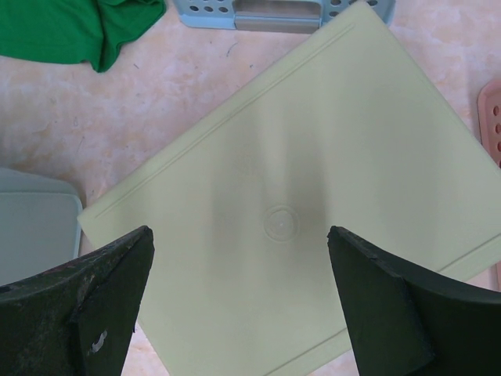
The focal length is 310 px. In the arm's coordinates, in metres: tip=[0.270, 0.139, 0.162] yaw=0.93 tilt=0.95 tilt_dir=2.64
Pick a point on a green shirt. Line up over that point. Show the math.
Green shirt: pixel (63, 31)
Going straight down, the gripper lands at: (262, 226)
Gap right in the image ≈ -0.221 m
Gap up in the image ≈ 0.198 m
Image right, in the arm's axes = (cos(yaw), sin(yaw)) = (cos(0.93), sin(0.93)) = (0.598, 0.802)
Image up, in the arm's axes = (-sin(yaw), cos(yaw)) = (-0.802, 0.598)
Move = gap right × image right + gap up × image up = -0.221 × (0.598, 0.802) + 0.198 × (-0.802, 0.598) = (-0.291, -0.059) m
Target = tip + move = (0.270, 0.139) + (-0.291, -0.059) = (-0.021, 0.080) m
Distance to move = √((-0.291)² + (-0.059)²) = 0.297 m
Lined up before moving (within 0.02 m)? 0.297 ≥ 0.02, so no
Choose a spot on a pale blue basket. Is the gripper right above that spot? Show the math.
Pale blue basket: pixel (197, 13)
Going straight down, the gripper lands at: (262, 226)
Gap right in the image ≈ -0.073 m
Gap up in the image ≈ 0.201 m
Image right, in the arm's axes = (cos(yaw), sin(yaw)) = (cos(0.93), sin(0.93)) = (0.598, 0.802)
Image up, in the arm's axes = (-sin(yaw), cos(yaw)) = (-0.802, 0.598)
Move = gap right × image right + gap up × image up = -0.073 × (0.598, 0.802) + 0.201 × (-0.802, 0.598) = (-0.205, 0.062) m
Target = tip + move = (0.270, 0.139) + (-0.205, 0.062) = (0.065, 0.201) m
Distance to move = √((-0.205)² + 0.062²) = 0.214 m
Lined up (within 0.02 m)? 0.214 ≥ 0.02, so no
